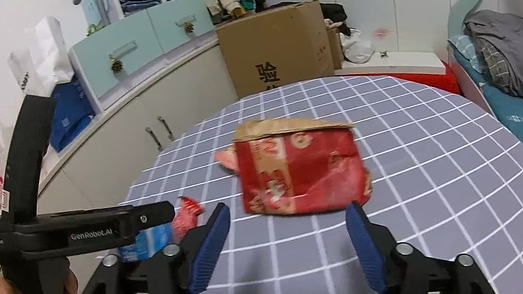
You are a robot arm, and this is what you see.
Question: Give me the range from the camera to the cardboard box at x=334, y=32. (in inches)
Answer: It's about 44.9 in away.

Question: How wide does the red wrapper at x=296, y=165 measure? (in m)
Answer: I'd say 0.109 m.

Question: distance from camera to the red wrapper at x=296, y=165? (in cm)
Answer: I'd say 18.8 cm.

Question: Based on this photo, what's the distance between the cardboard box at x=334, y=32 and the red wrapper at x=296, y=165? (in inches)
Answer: Roughly 46.9 in in a straight line.

